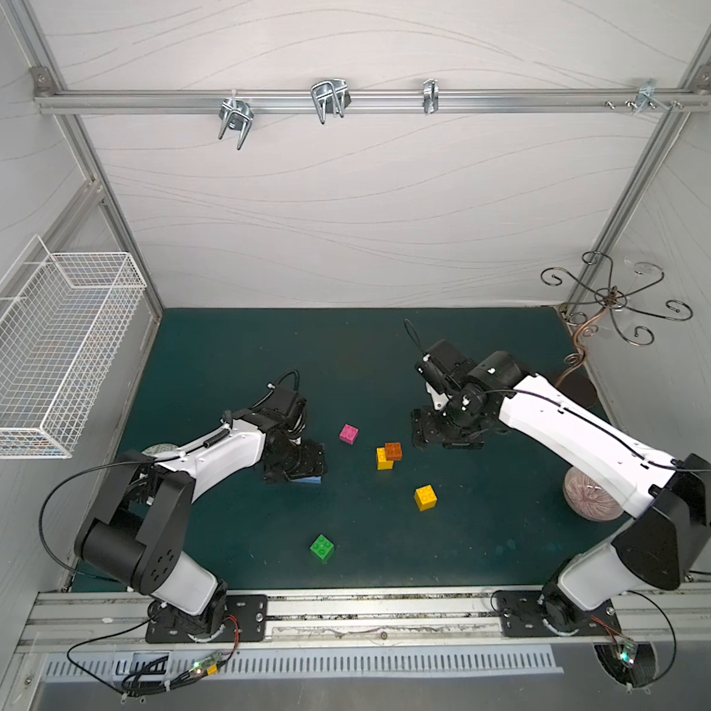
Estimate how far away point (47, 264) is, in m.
0.761
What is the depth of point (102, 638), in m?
0.600
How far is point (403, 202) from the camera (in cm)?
101.3
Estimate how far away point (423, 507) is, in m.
0.862
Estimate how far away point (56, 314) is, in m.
0.781
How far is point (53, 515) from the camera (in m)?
0.821
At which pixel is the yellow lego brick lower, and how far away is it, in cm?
(425, 497), 85.6 cm
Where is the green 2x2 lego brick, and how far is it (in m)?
(322, 548), 0.793 m
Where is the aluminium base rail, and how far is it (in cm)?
(662, 615), 68.8 cm
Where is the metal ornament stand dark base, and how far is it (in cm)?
(596, 268), 114.0 cm
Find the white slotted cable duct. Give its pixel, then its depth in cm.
(237, 662), 71.3 cm
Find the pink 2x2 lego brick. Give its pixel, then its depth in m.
(349, 434), 0.962 m
